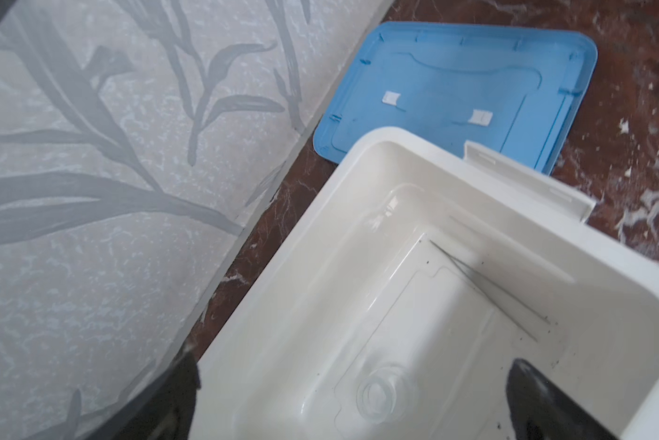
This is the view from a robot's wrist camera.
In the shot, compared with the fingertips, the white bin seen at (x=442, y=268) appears higher.
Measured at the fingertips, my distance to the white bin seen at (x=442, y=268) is 0.30 m.
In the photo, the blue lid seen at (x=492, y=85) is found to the right of the gripper.
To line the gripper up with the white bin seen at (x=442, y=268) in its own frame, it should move 0.11 m right and 0.15 m down.
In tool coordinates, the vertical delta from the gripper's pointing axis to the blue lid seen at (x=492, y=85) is 0.02 m up.
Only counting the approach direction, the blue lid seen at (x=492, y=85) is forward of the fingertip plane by 0.38 m.
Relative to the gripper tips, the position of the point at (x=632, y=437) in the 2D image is lower.
